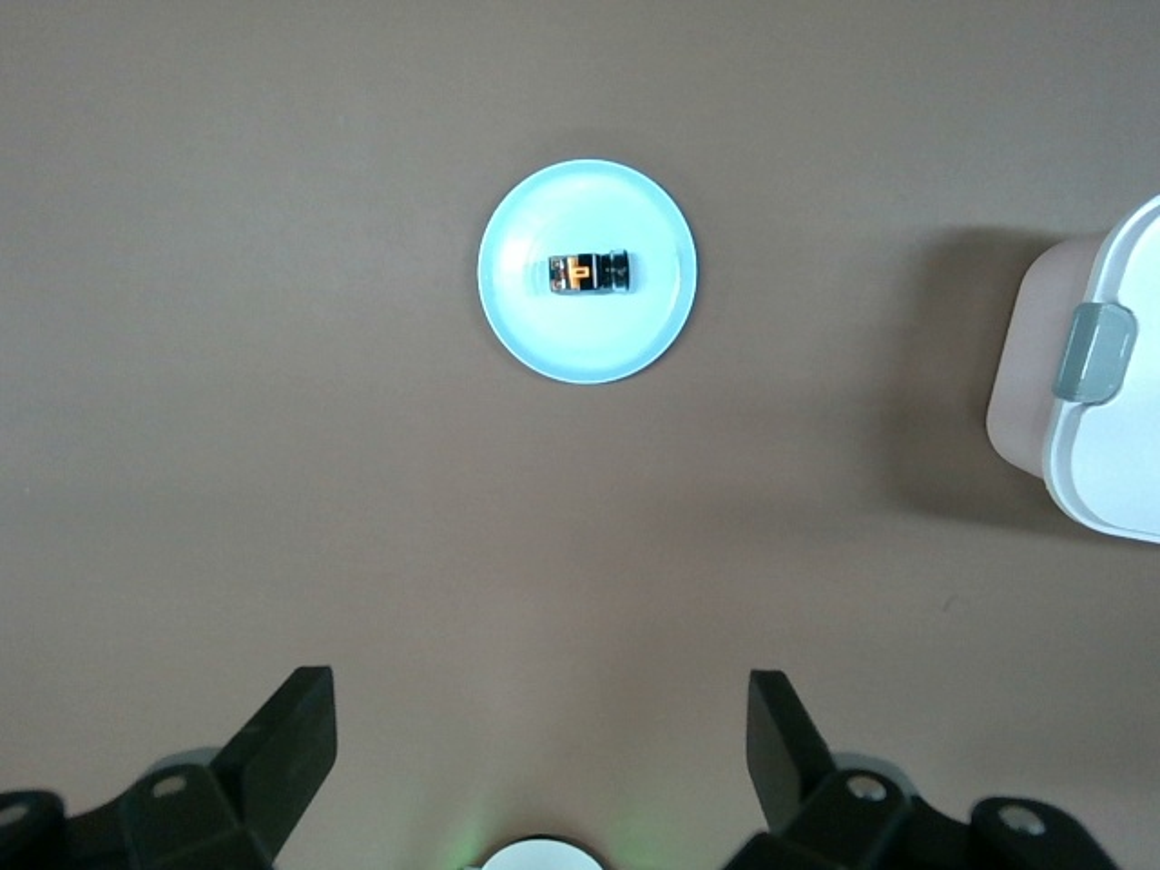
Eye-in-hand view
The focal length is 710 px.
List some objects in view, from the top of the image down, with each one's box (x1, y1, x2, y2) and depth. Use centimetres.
- light blue plate: [478, 160, 696, 384]; 59.7 cm
- white plastic container: [986, 198, 1160, 542]; 46.8 cm
- black toy car: [547, 250, 631, 294]; 57.7 cm

